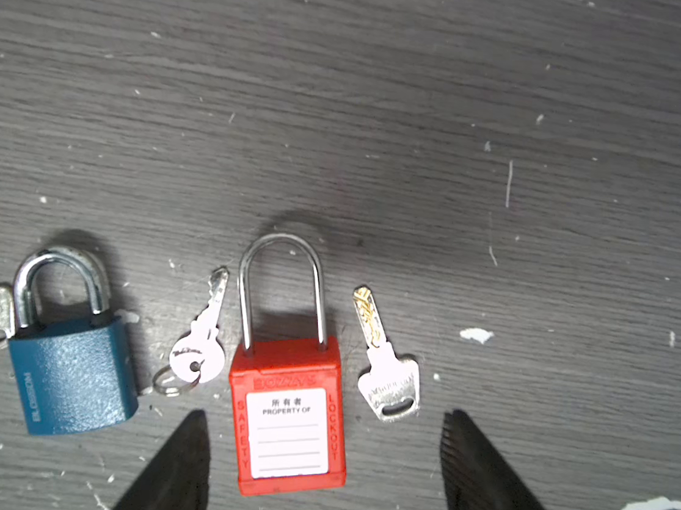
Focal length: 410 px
real length of the blue padlock: 62 millimetres
camera depth of the blue padlock: 141 millimetres
